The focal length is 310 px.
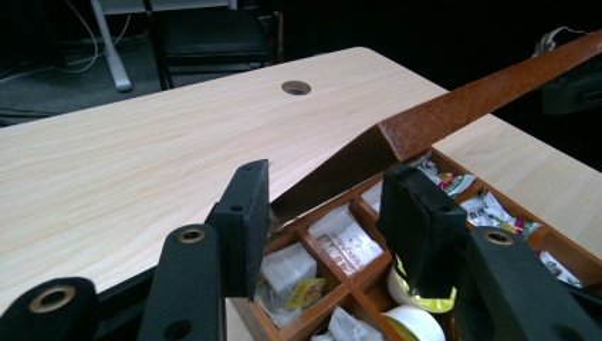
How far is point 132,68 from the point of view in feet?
5.61

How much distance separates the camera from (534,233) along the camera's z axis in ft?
0.89

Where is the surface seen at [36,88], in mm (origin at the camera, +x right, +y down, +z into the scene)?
(-1283, -397, 1481)

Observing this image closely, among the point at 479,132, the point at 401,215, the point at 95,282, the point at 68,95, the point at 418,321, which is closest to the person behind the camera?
the point at 401,215

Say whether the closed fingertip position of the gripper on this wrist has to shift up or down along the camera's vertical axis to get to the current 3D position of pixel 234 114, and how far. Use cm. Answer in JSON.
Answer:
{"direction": "up", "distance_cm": 8.8}

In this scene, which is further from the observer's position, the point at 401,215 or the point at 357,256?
the point at 357,256

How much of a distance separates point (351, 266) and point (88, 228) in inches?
9.56

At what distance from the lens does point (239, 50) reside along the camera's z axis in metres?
1.11

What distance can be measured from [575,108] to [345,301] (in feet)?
0.71

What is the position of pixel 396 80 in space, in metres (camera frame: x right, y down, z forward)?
(0.178, -0.168, 0.573)

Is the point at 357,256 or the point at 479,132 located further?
the point at 479,132

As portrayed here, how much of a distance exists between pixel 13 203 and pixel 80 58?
184.7cm

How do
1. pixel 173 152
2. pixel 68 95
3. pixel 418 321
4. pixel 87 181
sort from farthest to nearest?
1. pixel 68 95
2. pixel 173 152
3. pixel 87 181
4. pixel 418 321

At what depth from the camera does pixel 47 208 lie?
297 mm

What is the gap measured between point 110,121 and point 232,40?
0.84 m

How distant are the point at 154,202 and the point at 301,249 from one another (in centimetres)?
16.9

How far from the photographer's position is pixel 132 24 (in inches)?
75.31

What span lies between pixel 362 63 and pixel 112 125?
453mm

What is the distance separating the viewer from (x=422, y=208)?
0.08m

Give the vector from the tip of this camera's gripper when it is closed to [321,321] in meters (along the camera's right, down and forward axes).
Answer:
(0.005, 0.097, 0.098)

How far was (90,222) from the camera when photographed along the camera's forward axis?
29.0 cm

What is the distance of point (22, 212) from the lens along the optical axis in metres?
0.29

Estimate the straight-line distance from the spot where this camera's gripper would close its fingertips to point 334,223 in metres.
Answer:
0.17

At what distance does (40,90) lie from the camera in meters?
1.48

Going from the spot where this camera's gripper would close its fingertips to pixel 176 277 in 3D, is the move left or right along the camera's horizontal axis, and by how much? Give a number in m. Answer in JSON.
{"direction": "left", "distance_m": 0.033}

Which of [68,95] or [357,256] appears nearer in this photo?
[357,256]

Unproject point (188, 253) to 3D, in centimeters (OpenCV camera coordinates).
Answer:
(-2.4, 1.7, 6.4)
